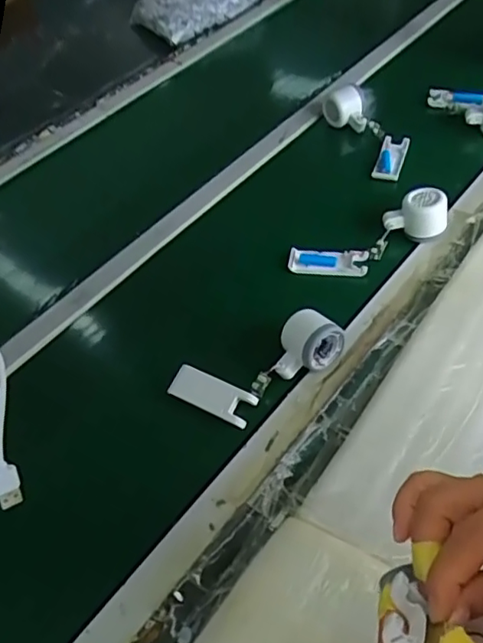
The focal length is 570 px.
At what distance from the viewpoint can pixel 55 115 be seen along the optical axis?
109.8 cm

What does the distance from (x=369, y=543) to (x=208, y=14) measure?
111.9 centimetres

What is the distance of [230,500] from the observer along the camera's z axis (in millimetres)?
568

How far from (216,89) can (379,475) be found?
0.972 meters

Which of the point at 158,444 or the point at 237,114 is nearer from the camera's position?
the point at 158,444

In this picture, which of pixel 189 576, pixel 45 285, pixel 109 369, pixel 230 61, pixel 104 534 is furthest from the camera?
pixel 230 61

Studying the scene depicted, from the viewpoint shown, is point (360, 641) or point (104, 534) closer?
point (360, 641)

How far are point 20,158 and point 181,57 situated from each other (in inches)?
15.88

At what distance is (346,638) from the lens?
460mm

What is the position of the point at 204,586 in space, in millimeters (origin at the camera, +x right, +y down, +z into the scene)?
(-35, 250, 520)

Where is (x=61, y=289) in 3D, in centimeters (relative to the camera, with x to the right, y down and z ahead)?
(-30.8, -5.3, 99.2)

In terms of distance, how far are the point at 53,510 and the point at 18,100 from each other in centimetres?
85.7

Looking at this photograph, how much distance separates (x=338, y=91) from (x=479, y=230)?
346 millimetres

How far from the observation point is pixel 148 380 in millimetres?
666

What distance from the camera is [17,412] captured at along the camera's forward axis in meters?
0.627

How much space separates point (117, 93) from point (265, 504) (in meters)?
0.883

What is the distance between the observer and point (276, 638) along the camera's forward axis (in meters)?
0.466

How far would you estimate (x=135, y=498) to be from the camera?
60.9 cm

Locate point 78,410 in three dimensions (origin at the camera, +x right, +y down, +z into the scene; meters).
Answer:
(-0.183, 0.101, 0.639)

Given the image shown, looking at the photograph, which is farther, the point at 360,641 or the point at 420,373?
the point at 420,373

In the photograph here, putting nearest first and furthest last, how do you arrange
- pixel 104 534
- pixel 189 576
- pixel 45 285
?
pixel 189 576, pixel 104 534, pixel 45 285

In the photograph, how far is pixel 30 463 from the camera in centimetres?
62.2

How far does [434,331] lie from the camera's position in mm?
669
